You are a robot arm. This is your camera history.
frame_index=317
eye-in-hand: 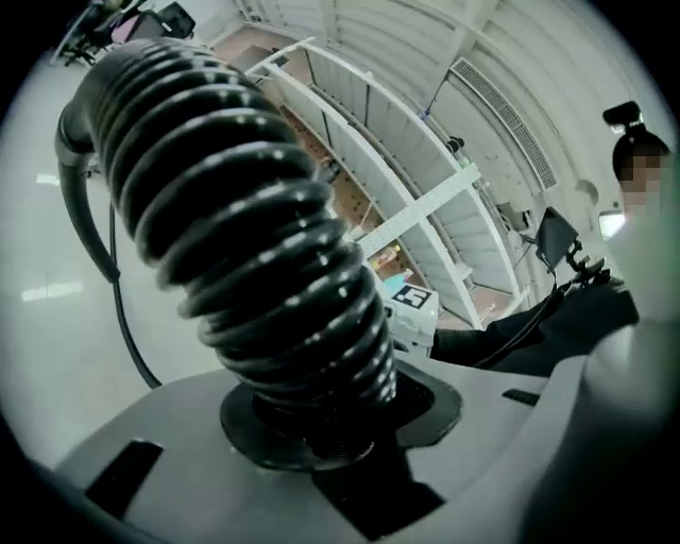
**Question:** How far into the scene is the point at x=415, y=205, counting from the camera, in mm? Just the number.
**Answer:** 852

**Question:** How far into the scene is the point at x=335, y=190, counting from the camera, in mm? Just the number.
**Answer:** 1503

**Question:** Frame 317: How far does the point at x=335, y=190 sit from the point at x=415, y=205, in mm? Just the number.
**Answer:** 923

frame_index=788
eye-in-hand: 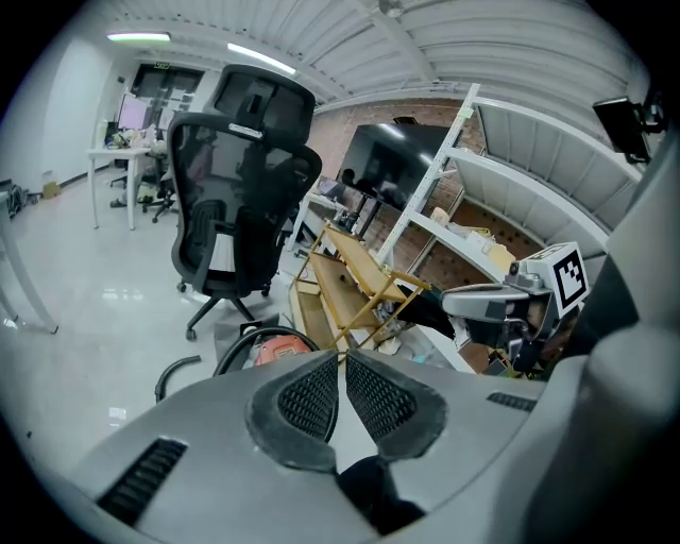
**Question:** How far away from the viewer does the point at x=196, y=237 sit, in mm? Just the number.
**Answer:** 488

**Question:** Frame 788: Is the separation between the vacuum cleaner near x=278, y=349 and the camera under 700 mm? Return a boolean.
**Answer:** true

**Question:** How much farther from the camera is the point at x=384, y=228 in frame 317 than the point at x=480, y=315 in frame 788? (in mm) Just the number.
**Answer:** 743

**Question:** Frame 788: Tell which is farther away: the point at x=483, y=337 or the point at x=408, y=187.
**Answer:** point at x=408, y=187

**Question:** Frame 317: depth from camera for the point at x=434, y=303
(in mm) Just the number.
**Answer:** 217

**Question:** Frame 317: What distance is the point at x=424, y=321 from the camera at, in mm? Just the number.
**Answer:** 204

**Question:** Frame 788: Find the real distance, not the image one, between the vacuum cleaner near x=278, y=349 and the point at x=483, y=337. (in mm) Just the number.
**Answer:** 550

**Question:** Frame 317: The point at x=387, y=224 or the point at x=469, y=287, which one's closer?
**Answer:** point at x=387, y=224

